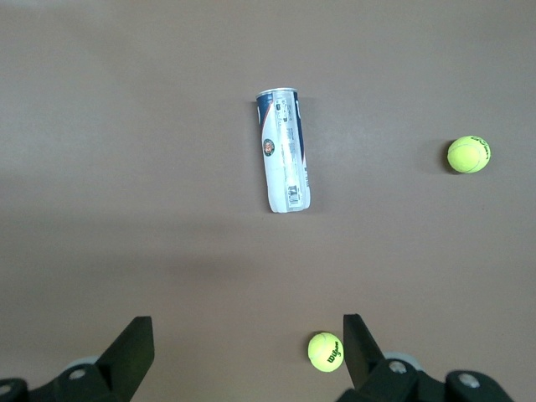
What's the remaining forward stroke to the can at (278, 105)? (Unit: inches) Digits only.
15.8
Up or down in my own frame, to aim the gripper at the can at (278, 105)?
up
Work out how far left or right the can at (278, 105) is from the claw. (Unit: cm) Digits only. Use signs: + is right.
2.9
